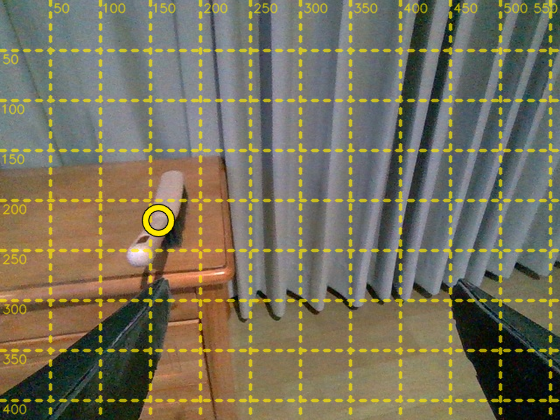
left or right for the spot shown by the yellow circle left
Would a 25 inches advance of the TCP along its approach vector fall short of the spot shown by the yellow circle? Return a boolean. false
